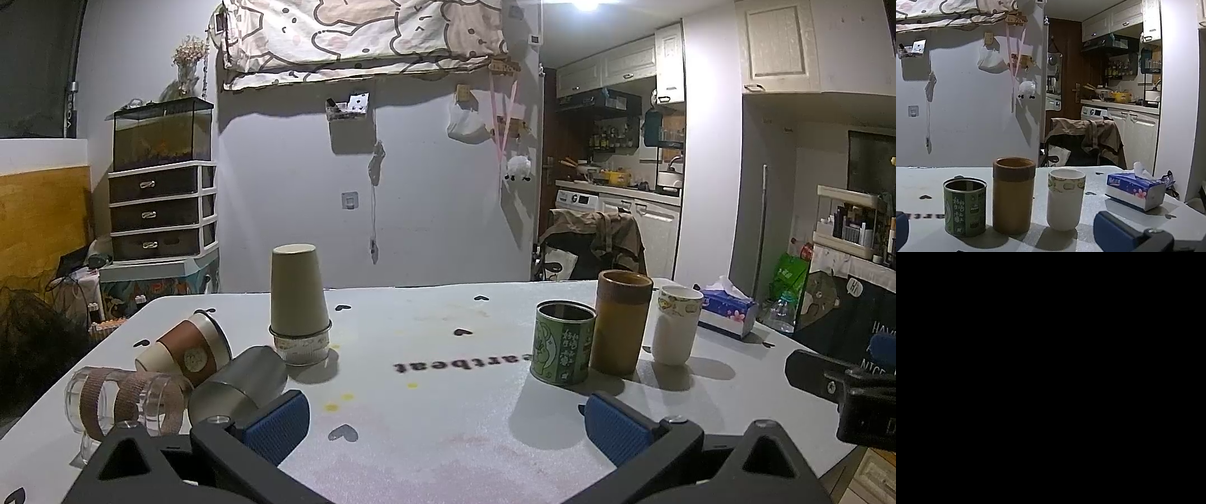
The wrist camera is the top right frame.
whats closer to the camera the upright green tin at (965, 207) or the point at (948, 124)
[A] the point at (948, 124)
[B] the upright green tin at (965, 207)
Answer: [B] the upright green tin at (965, 207)
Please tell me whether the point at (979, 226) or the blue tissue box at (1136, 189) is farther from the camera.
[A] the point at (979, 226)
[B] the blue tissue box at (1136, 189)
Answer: [B] the blue tissue box at (1136, 189)
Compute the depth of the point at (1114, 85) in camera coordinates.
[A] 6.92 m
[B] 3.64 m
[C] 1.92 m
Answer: [B] 3.64 m
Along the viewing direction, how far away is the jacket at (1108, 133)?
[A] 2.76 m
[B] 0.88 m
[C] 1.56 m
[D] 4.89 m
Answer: [C] 1.56 m
